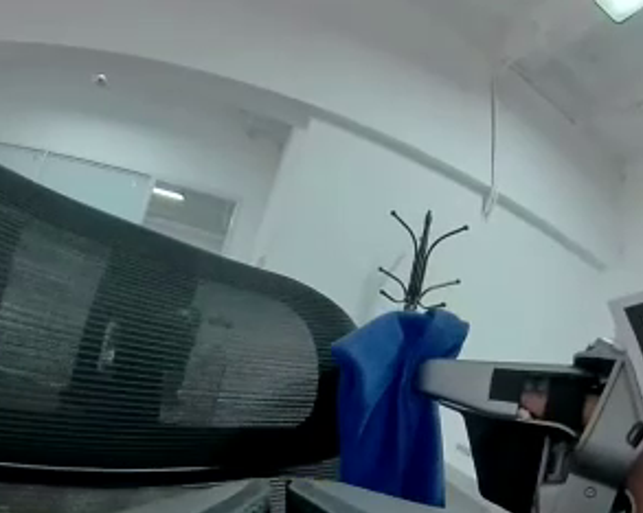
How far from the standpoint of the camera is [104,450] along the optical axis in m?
0.141

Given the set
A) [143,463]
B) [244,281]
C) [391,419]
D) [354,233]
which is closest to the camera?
[143,463]

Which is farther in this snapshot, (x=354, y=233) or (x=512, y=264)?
(x=512, y=264)

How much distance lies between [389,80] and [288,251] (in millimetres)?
1071

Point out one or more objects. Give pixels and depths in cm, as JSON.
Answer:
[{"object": "cloth", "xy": [393, 406], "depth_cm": 20.9}]

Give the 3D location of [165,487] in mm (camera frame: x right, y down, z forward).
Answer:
(-101, 151, 168)

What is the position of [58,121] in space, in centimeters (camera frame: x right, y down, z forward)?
(-252.7, -147.8, 267.5)

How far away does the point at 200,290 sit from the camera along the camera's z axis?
0.224 metres

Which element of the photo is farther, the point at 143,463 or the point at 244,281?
the point at 244,281

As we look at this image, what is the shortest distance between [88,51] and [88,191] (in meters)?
2.002

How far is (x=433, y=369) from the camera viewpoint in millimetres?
208

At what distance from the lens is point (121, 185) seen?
2.981 metres

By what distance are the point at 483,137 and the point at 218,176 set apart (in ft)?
7.853

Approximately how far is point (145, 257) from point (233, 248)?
306.9 cm

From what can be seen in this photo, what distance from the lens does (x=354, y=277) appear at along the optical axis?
58.47 inches

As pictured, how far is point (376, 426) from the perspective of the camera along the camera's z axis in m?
0.206

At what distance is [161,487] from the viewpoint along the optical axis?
6.52 inches

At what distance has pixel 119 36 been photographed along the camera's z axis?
132.1cm
